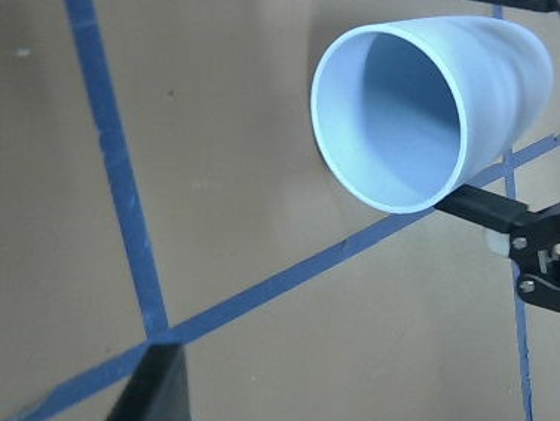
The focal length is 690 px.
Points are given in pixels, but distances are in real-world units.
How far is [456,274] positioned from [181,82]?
0.661 ft

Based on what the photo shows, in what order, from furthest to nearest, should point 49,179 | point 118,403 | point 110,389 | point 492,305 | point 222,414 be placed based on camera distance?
point 492,305 > point 222,414 > point 110,389 > point 49,179 > point 118,403

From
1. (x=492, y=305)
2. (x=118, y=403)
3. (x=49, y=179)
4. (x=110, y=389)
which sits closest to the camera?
(x=118, y=403)

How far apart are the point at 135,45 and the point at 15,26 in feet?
0.137

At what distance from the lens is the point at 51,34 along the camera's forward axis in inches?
8.91

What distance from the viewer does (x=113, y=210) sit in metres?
0.248

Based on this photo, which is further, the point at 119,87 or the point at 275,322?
the point at 275,322

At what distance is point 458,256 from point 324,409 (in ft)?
0.385

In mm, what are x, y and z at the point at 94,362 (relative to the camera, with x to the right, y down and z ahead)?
(-65, 53, 249)

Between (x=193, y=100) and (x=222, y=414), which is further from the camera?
(x=222, y=414)

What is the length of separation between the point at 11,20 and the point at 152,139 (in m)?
0.061

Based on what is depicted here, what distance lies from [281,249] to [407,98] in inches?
3.83

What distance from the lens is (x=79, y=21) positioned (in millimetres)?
232

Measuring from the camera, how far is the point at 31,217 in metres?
0.230

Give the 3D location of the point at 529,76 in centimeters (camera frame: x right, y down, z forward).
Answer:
(11.8, -6.3, 31.6)

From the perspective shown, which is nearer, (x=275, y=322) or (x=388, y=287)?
(x=275, y=322)

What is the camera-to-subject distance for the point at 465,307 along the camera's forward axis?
1.284 ft

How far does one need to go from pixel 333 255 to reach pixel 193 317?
7.7 cm

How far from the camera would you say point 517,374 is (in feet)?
1.429

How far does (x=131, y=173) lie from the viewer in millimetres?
251

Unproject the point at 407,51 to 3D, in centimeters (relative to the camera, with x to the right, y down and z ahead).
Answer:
(6.0, -7.4, 31.6)

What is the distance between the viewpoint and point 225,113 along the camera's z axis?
0.272 m

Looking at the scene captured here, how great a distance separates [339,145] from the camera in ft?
1.011
